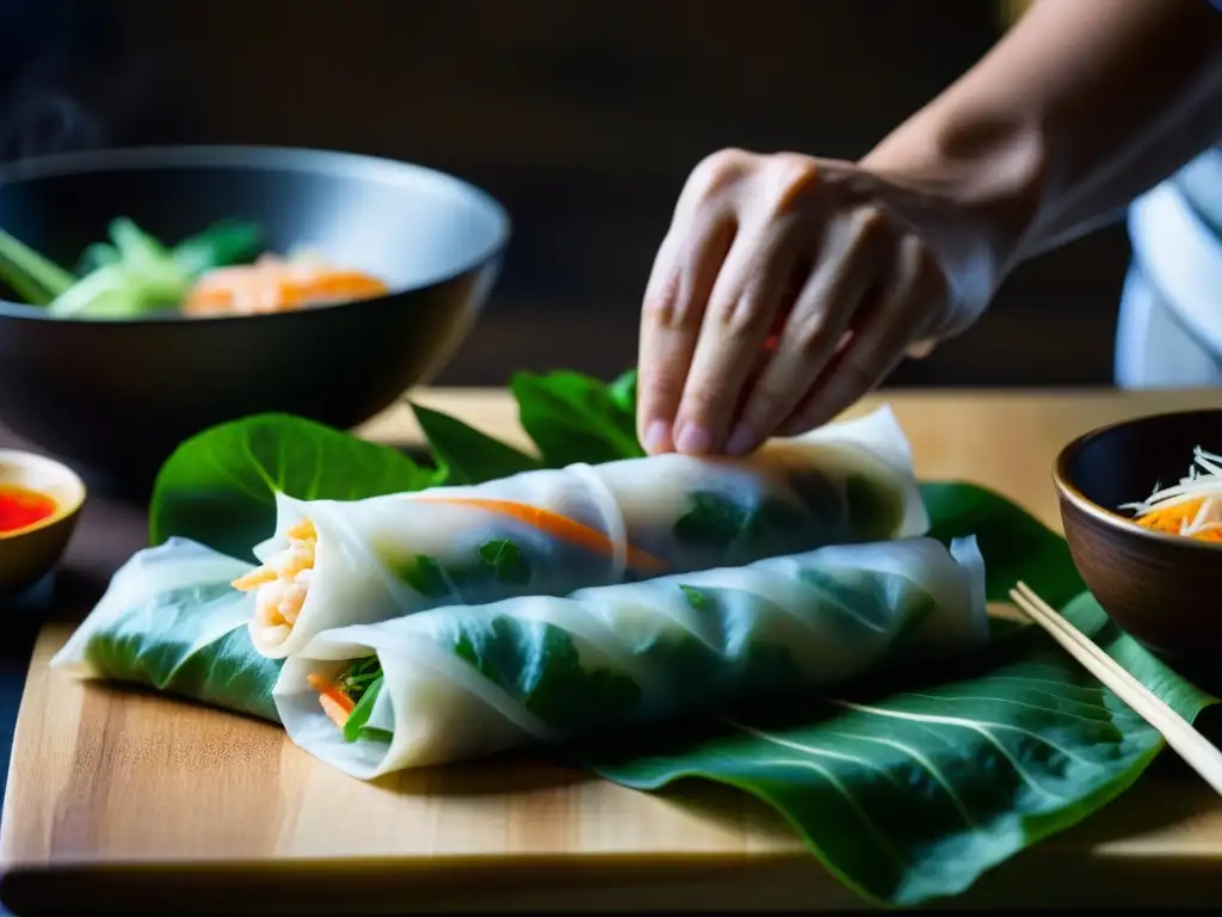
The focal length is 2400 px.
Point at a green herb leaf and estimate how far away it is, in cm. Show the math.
Location: (261, 467)
Opposite edges: (152, 502), (436, 472)
Apparent size = √((436 − 152)² + (502 − 472)²) = 286 px
Real size ≈ 8.2 cm
Depth = focal length × real size ÷ apparent size = 2400 × 8.2 ÷ 286 = 68.8 cm
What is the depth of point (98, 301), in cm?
77.4
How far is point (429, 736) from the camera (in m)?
0.57
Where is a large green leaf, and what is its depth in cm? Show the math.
Location: (931, 762)
Opposite edges: (599, 771), (1210, 699)
Apparent size = √((1210 − 599)² + (771 − 699)²) = 615 px
Real size ≈ 14.4 cm
Depth = focal length × real size ÷ apparent size = 2400 × 14.4 ÷ 615 = 56.2 cm
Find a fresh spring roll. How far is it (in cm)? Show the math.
Location: (625, 651)
Opposite edges: (278, 709), (982, 588)
Apparent size = √((982 − 278)² + (709 − 588)²) = 714 px
Real size ≈ 17.6 cm
Depth = focal length × real size ÷ apparent size = 2400 × 17.6 ÷ 714 = 59.2 cm
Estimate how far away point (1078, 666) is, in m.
0.62
